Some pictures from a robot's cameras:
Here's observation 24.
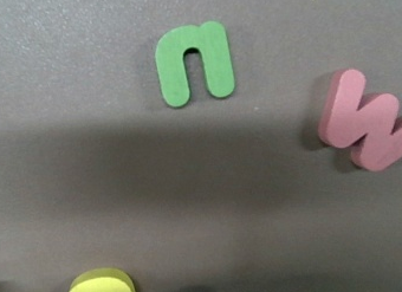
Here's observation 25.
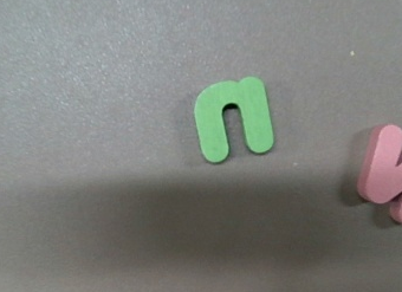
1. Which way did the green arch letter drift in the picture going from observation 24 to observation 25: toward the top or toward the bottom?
toward the bottom
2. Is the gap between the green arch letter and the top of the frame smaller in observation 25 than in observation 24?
no
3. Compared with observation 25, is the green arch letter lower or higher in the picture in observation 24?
higher
